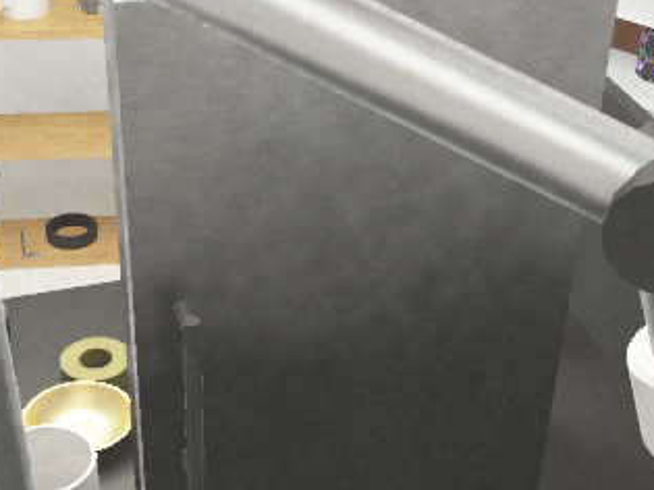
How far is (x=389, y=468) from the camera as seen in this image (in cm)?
96.1

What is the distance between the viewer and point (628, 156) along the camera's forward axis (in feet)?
1.662

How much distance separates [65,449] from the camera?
42.97 inches

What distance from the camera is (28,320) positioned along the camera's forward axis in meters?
1.345

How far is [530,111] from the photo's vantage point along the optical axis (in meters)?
0.509

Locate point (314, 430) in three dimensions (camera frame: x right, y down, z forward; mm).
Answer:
(-9, 130, 916)

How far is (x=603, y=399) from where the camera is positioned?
126.4 cm

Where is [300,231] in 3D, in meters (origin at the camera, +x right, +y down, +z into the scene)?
(-0.017, -0.008, 0.819)

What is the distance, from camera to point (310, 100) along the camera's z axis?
0.771 m

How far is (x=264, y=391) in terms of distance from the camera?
88.1cm

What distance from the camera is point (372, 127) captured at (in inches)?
31.31

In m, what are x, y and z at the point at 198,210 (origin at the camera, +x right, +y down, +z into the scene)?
(-0.077, -0.020, 0.786)
